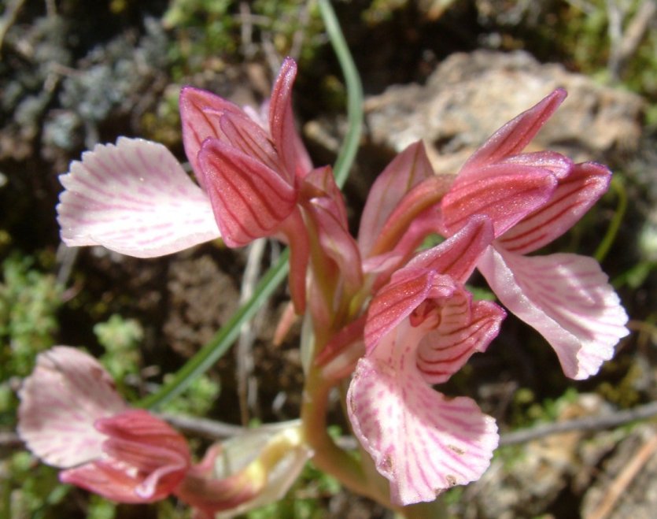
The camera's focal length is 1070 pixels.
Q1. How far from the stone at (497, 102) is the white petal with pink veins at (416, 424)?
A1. ~9.8 centimeters

